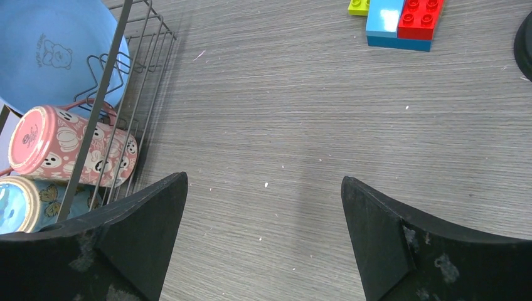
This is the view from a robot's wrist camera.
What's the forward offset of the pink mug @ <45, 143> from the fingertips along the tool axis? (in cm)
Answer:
Looks like 11.3 centimetres.
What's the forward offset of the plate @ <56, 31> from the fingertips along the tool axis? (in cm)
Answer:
Looks like 27.9 centimetres.
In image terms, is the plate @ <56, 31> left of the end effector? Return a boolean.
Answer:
true
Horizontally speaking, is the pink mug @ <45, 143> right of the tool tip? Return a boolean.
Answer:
false
